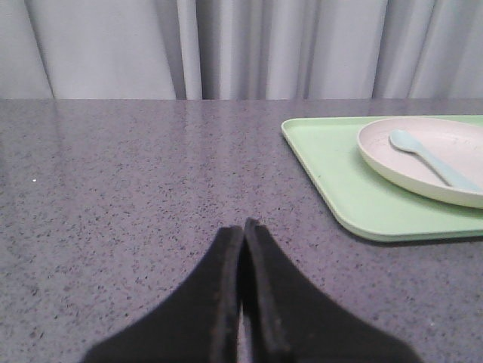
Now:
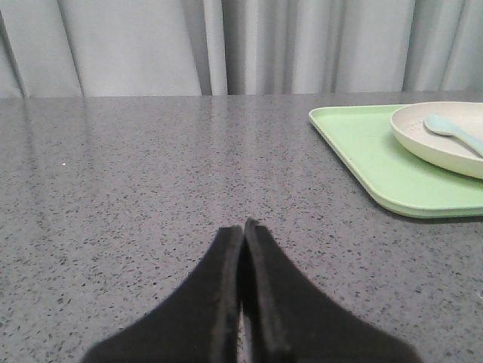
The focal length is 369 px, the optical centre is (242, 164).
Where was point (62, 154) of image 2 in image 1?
[32, 168]
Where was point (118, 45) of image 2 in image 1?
[89, 48]
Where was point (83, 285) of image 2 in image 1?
[56, 317]
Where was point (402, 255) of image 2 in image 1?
[363, 280]
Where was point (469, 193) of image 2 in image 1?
[427, 215]
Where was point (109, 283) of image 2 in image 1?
[81, 315]
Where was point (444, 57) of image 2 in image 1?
[412, 66]
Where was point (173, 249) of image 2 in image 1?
[145, 277]
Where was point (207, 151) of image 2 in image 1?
[180, 165]
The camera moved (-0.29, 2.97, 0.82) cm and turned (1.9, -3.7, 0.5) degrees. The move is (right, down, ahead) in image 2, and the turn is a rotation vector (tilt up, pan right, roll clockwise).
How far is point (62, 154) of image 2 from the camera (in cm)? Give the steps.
Match in image 1: (32, 168)
Lens distortion: small
Corrected for the turn = (32, 168) rotated by (-1.9, 3.7, -0.5) degrees = (62, 182)
Parallax in y = 182 - 154 = 28 px
Pixels from centre = 182 - 164 = 18 px
Depth = (focal length × move down - pixels from centre × move ahead) / parallax = (369 × 2.97 - 18 × 0.82) / 28 = (1095.93 - 14.76) / 28 = 1081.17 / 28 = 38.6 cm
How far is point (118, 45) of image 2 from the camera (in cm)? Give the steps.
Match in image 1: (89, 48)
Lens distortion: small
Corrected for the turn = (89, 48) rotated by (-1.9, 3.7, -0.5) degrees = (117, 65)
Parallax in y = 65 - 45 = 20 px
Pixels from centre = 65 - 164 = -99 px
Depth = (focal length × move down - pixels from centre × move ahead) / parallax = (369 × 2.97 - (-99) × 0.82) / 20 = (1095.93 - (-81.18)) / 20 = 1177.11 / 20 = 58.9 cm
